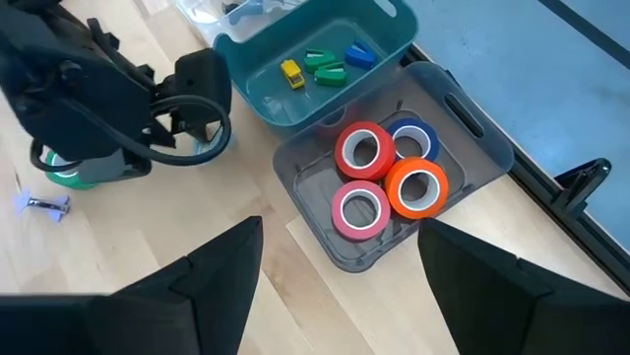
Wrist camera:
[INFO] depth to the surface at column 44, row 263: 36.6 cm.
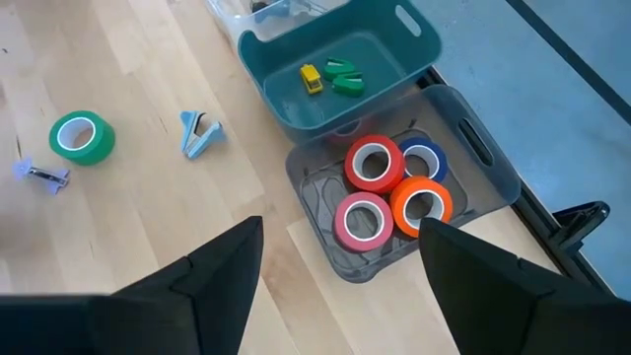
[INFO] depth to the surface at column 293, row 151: 31.3 cm.
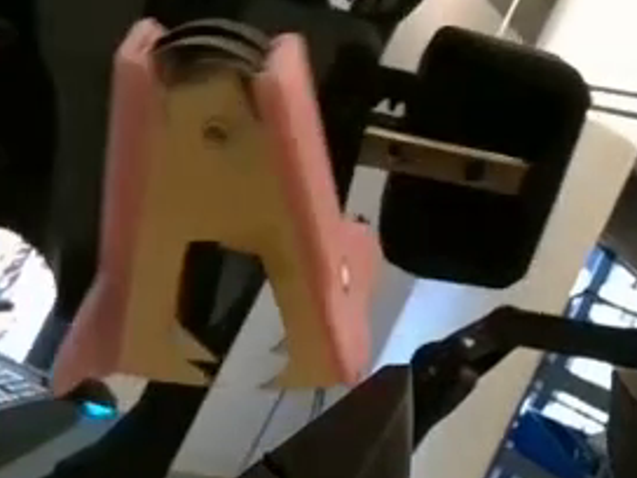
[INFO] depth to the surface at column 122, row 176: 10.5 cm.
